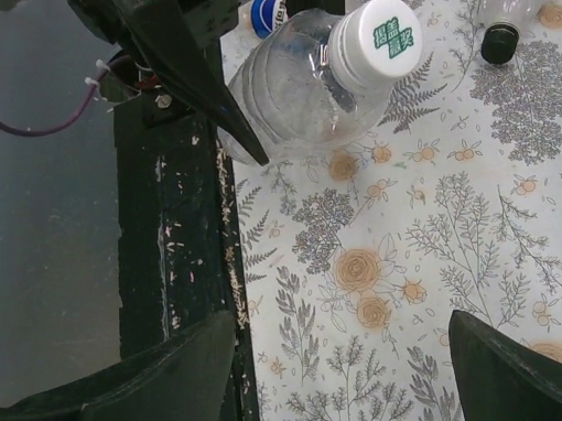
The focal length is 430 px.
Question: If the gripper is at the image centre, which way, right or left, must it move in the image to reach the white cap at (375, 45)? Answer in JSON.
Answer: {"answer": "right"}

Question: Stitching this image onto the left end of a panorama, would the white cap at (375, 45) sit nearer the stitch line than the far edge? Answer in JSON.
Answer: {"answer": "yes"}

